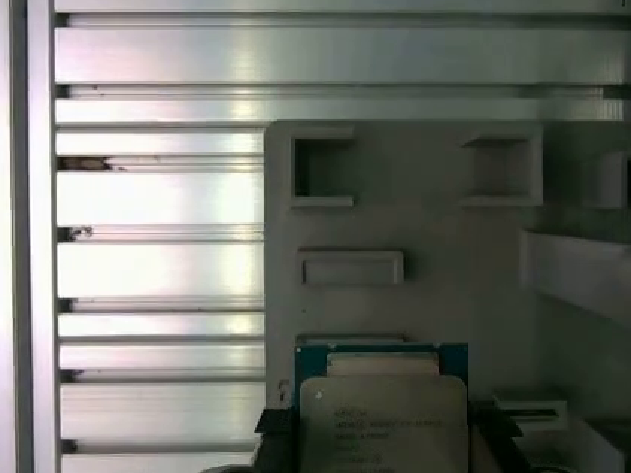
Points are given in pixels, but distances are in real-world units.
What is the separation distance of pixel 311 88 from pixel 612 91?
0.171 meters

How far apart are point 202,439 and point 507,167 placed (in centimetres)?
22.8

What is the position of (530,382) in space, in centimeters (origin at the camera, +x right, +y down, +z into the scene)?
(12.0, 8.2, 32.7)

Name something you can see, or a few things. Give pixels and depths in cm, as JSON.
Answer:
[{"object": "cpu", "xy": [379, 449], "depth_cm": 14.6}]

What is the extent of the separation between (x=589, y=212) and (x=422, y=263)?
0.098 metres

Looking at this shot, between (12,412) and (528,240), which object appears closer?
(528,240)

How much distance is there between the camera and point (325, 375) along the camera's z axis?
14.8 cm

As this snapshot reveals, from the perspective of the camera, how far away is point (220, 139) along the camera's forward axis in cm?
32.9

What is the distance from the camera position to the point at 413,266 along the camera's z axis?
1.063ft

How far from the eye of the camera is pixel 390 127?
0.319m

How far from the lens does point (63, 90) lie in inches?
13.03

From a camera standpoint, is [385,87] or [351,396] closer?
[351,396]

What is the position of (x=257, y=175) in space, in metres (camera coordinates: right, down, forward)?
(-0.032, -0.034, 0.329)

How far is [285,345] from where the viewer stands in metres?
0.328

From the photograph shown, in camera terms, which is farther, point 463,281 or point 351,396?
point 463,281

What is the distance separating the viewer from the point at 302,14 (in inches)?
12.70

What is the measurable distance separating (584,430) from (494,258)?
106 mm

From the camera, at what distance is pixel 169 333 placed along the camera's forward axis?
1.107 feet
